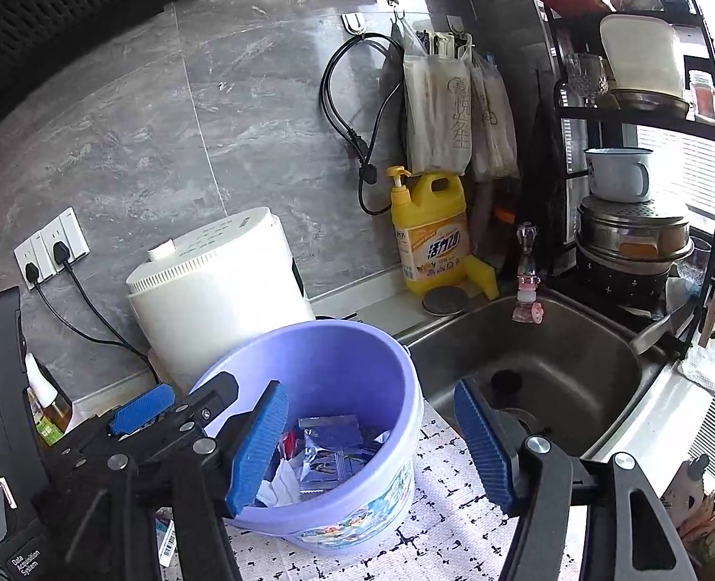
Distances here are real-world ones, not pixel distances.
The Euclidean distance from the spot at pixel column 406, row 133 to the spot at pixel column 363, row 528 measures 58.8 centimeters.
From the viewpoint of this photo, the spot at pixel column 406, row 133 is 53.7 centimeters away.
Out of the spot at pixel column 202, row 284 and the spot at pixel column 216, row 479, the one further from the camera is the spot at pixel column 202, row 284.
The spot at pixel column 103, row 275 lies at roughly 42.8 centimeters from the camera.
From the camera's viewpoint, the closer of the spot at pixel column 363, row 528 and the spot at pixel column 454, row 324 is the spot at pixel column 363, row 528.
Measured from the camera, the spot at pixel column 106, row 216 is 40.0 centimeters away.
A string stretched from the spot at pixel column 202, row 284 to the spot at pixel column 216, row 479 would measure 25.2 centimeters.
